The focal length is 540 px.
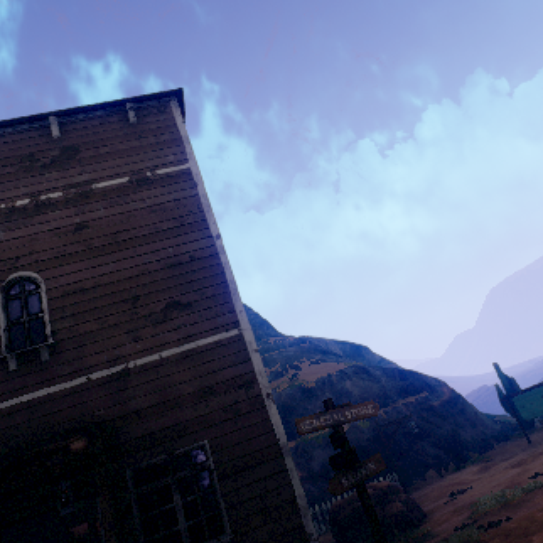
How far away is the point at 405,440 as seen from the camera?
2860 cm

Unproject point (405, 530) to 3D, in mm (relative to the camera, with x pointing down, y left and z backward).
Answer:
(6994, -3733, -16874)

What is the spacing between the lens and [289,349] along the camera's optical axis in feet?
150

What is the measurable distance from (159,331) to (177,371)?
2.79ft

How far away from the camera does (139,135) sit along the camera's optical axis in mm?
12460

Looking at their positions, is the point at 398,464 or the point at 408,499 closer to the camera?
the point at 408,499

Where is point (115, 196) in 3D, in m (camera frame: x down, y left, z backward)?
(-1.71, 3.46, -11.80)

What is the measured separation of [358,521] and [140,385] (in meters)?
9.70

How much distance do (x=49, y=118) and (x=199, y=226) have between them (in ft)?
14.6

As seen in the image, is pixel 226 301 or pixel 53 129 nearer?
pixel 226 301

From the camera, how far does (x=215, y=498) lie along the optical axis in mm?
10136

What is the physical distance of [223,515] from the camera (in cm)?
986

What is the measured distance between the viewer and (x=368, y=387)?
34.7 meters

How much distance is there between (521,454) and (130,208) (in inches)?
813

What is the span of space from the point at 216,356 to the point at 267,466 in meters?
2.07

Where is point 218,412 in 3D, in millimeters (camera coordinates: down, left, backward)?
(2425, 977, -10470)

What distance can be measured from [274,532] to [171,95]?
9.39m

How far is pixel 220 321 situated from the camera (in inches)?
436

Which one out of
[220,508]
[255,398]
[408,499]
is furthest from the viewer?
[408,499]

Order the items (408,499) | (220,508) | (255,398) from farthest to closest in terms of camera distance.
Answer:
1. (408,499)
2. (255,398)
3. (220,508)

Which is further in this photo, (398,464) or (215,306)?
(398,464)

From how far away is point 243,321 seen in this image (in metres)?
11.1

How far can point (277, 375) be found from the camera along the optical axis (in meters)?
40.4
